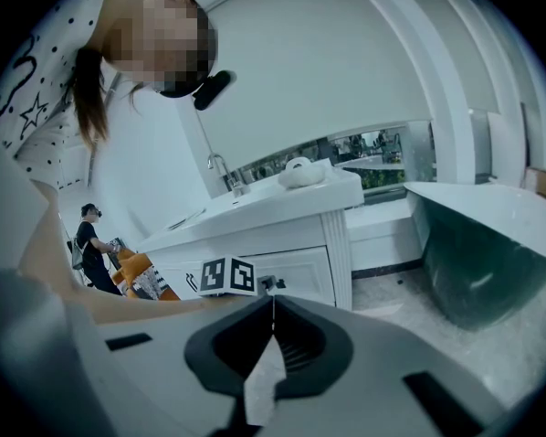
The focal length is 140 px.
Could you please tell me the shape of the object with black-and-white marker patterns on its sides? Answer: It's a cube.
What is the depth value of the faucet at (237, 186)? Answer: Roughly 29.2 inches from the viewpoint.
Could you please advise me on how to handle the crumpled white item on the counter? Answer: Please grasp it gently from above and lift it slowly, as it looks soft and light.
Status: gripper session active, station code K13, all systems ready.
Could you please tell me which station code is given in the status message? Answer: The station code is K13.
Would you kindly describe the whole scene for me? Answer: This is a wide-angle view of a bright room with a white counter, a tap and a long, low window. A person in a patterned top leans in close at the upper left, while another person in dark clothes and a cap stands in the background. A large dark green tub-like object with a white top is on the right, and black gripper parts are visible at the bottom.
